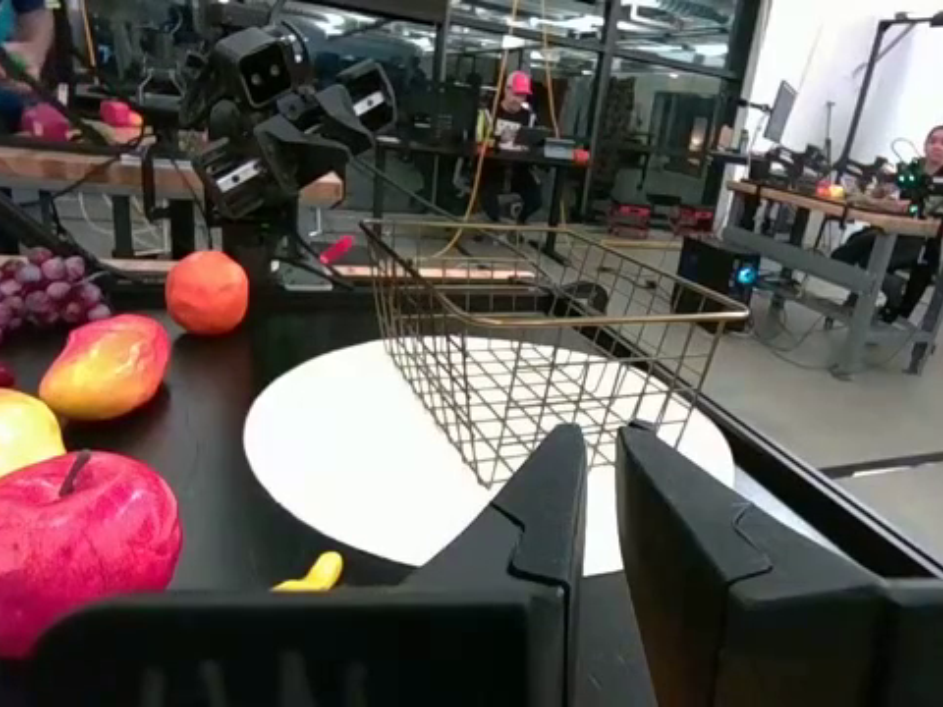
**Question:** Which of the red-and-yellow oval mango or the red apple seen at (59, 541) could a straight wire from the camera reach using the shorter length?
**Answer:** The red apple.

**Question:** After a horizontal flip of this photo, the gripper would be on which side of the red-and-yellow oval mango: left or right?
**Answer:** Left.

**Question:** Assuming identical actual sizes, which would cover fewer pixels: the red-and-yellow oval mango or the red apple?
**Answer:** The red-and-yellow oval mango.

